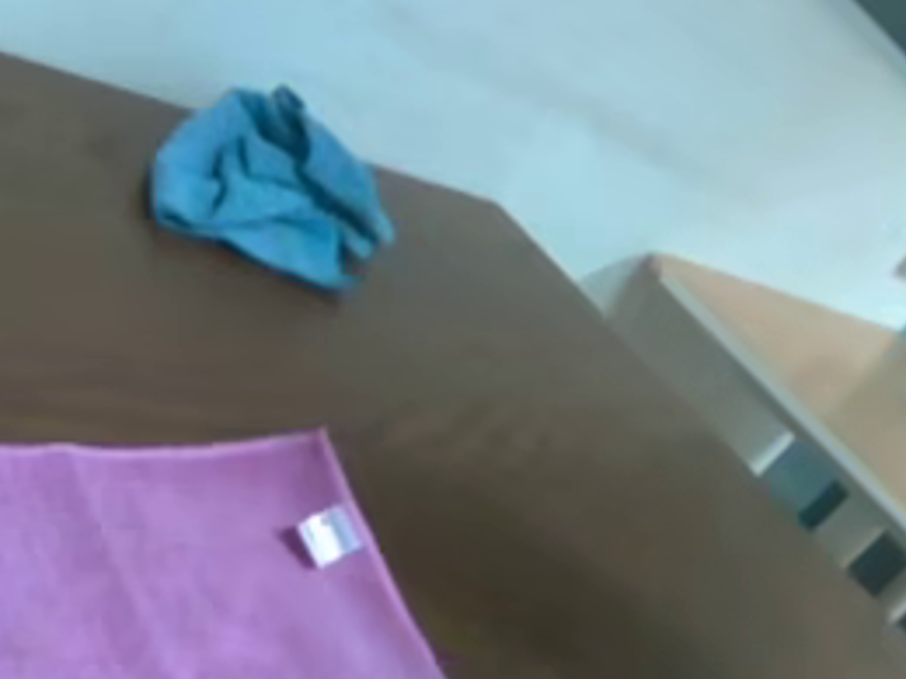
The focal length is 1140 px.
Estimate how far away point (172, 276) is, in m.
0.614
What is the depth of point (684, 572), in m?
0.751
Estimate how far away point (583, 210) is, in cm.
128.6
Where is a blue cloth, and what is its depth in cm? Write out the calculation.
Location: (263, 186)
Endpoints: (189, 121), (349, 281)
Apparent span = sqrt((349 - 189)^2 + (281 - 121)^2) = 226 px
Physical span ≈ 14.3 cm
Depth = focal length * physical span / apparent span = 1140 * 14.3 / 226 = 72.1 cm
